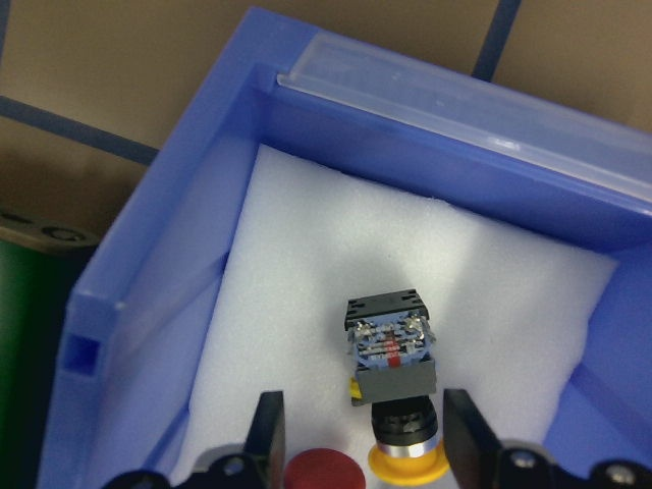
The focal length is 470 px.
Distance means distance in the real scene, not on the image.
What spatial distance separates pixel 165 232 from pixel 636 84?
231 mm

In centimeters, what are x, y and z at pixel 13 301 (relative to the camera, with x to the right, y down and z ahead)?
(-12.5, 2.2, 18.8)

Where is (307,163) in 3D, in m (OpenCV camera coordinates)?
(-0.009, -0.037, 0.214)

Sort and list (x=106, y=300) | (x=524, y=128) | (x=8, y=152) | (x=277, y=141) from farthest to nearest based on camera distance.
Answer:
(x=8, y=152), (x=277, y=141), (x=524, y=128), (x=106, y=300)

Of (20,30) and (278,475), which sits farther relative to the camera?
(20,30)

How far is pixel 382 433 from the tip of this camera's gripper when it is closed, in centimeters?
4.9

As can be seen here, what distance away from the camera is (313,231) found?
220 mm

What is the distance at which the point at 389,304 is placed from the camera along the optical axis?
0.212m

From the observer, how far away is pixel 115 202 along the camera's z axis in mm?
252

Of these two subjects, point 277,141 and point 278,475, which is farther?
point 277,141

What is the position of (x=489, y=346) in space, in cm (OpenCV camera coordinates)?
(7.8, 4.9, 22.8)

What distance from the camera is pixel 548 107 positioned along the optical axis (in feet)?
0.610

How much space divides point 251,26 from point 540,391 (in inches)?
8.27

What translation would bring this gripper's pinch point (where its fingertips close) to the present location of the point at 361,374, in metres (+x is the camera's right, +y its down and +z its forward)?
(0.002, -0.004, 0.036)

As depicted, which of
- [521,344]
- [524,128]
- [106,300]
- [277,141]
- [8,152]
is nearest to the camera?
[106,300]

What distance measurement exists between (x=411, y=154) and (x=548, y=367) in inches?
4.99

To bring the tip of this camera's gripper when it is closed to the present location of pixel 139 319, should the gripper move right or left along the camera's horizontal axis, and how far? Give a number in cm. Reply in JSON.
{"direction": "left", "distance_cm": 6.4}

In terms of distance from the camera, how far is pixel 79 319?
0.376ft

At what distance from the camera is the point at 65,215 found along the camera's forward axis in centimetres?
25.4

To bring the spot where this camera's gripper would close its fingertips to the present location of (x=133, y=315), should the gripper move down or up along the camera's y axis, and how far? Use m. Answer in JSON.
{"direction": "up", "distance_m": 0.039}

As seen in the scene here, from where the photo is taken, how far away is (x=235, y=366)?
23.4 centimetres

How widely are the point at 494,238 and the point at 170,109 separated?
17.2 centimetres

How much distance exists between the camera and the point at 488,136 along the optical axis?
174 mm

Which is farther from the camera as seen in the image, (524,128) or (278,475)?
(524,128)

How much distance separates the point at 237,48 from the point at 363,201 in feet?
0.275

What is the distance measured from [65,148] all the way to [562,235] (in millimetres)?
252

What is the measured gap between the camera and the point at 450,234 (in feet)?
0.716
